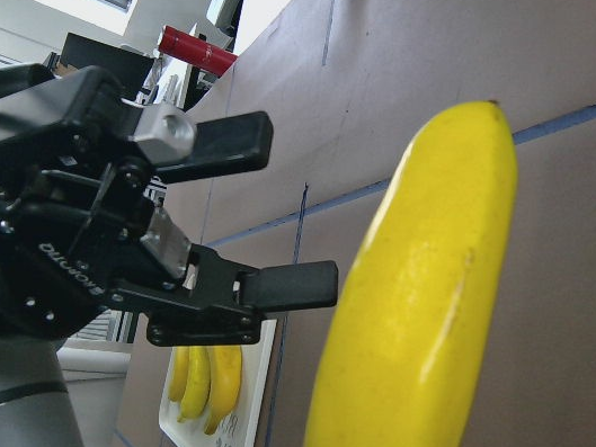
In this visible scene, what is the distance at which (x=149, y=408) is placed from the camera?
3.345 ft

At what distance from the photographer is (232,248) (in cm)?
83.6

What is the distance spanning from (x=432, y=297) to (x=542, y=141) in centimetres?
28.1

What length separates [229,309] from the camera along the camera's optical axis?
25.7cm

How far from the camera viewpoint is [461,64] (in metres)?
0.444

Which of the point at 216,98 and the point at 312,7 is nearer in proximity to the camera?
the point at 312,7

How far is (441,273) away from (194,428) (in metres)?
0.752

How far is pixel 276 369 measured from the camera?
1.985 ft

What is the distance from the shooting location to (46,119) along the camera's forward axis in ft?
0.678

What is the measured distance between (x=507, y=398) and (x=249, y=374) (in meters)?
0.401

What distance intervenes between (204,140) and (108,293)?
3.27 inches

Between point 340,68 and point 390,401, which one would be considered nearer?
point 390,401

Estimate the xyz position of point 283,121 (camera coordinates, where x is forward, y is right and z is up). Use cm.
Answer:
(77.9, -2.1, 15.2)

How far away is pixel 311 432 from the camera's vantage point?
12.1 centimetres

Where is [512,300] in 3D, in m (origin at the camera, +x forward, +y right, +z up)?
(0.338, 0.142, -0.051)

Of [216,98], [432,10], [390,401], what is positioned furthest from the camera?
[216,98]

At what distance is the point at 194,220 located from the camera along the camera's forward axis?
1067 millimetres

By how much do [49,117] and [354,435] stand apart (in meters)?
0.168

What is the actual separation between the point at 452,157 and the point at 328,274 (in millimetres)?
162

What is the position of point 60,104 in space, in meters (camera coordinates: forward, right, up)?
(0.209, -0.093, 0.047)

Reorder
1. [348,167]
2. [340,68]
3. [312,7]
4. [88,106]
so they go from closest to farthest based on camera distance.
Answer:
1. [88,106]
2. [348,167]
3. [340,68]
4. [312,7]

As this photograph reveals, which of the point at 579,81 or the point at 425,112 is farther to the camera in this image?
the point at 425,112

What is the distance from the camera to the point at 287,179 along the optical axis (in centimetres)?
70.9
